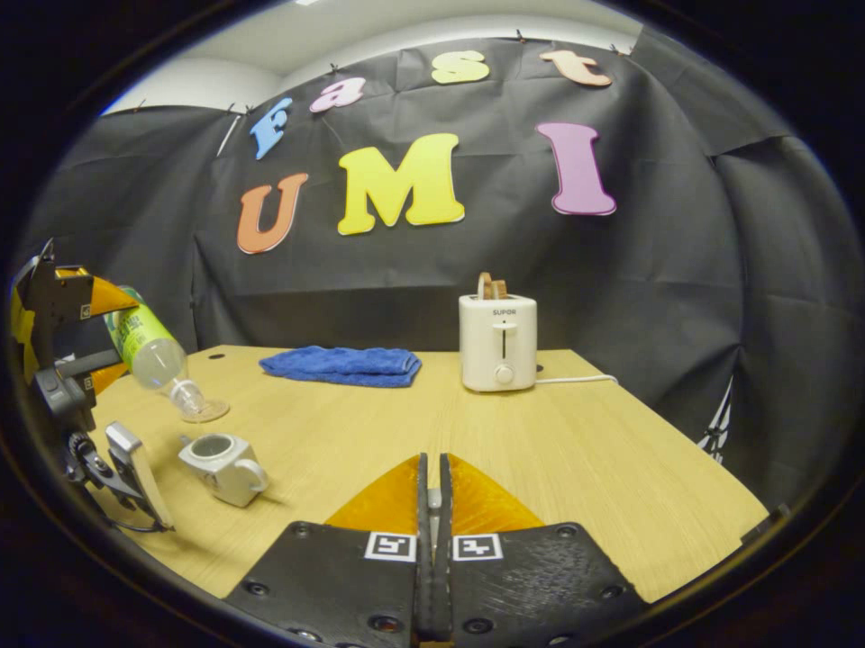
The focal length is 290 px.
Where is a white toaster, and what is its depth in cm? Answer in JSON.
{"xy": [497, 342], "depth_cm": 43.7}
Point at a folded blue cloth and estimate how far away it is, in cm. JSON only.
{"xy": [341, 364], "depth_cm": 55.5}
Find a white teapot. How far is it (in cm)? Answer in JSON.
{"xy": [222, 464], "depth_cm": 15.3}
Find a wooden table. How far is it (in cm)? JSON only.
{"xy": [580, 459], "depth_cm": 24.0}
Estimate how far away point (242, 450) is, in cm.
18.0
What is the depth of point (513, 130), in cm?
54.9
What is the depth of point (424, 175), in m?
0.638
